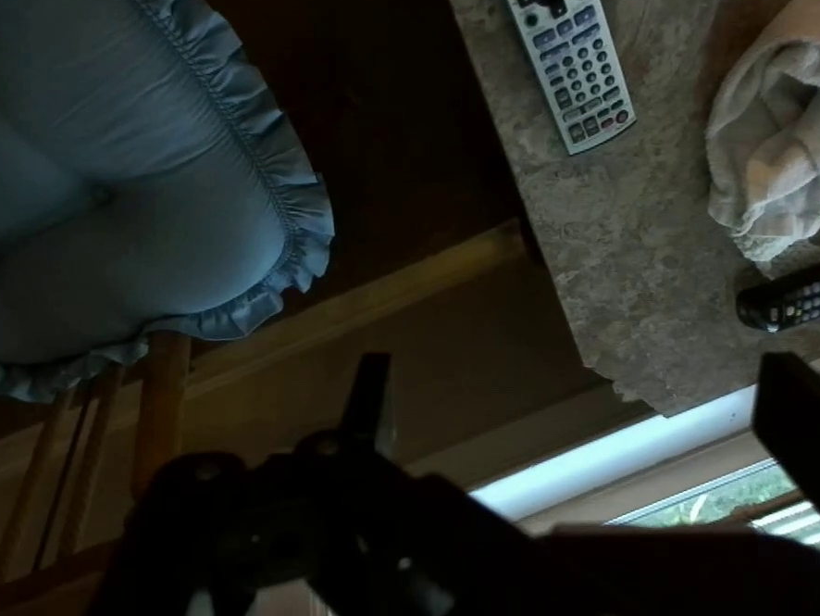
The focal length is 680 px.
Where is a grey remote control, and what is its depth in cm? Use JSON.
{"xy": [597, 112], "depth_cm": 44.2}
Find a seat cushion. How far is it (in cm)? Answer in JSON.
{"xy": [91, 200], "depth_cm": 55.4}
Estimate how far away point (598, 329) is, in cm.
58.2
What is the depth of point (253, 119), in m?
0.538
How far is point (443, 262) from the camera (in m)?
1.160
